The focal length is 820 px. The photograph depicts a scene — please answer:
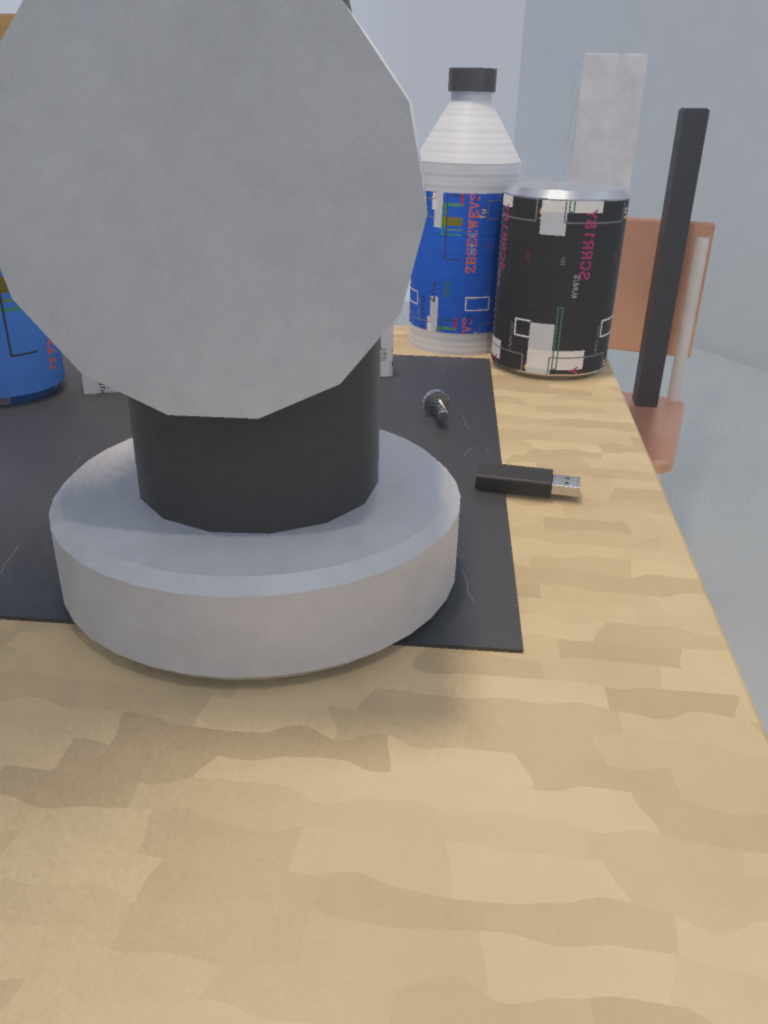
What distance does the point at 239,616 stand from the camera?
0.223 meters

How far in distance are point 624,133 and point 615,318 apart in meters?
0.581

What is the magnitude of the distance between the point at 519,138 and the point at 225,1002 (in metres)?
5.655

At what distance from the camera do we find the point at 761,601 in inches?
77.90

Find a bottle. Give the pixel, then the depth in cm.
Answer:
[462,220], 51.5 cm

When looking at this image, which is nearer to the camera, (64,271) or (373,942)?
(373,942)

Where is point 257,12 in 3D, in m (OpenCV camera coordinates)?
(-0.026, -0.104, 0.170)

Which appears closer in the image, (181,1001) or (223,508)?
(181,1001)

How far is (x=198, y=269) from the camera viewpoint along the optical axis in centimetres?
19.3

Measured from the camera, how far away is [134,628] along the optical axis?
232mm

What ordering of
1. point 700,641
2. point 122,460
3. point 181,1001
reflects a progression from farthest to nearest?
point 122,460 > point 700,641 > point 181,1001

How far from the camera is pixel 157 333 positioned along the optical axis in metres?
0.201

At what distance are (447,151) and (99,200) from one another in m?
0.367

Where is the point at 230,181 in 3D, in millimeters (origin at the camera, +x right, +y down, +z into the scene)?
(-35, -75, 185)

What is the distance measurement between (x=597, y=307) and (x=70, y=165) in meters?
0.367

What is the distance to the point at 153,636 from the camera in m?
0.231

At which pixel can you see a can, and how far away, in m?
(557, 277), 0.477 m

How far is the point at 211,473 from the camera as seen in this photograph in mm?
236

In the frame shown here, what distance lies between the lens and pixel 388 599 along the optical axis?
0.239 meters
